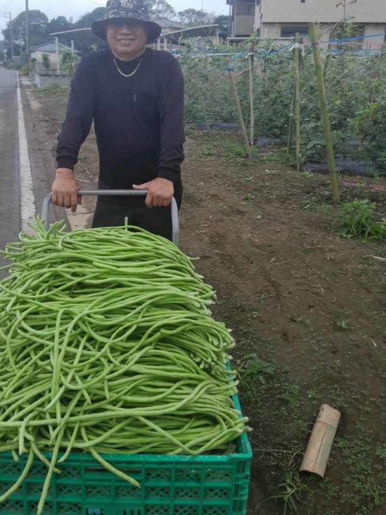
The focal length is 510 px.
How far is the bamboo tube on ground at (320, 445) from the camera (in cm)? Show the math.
Edges: (330, 405), (310, 473)
Physical span ≈ 35.3 cm
Apparent span = sqrt((330 - 310)^2 + (473 - 405)^2) = 71 px
Distance from the camera = focal length * physical span / apparent span = 510 * 35.3 / 71 = 253.6 cm
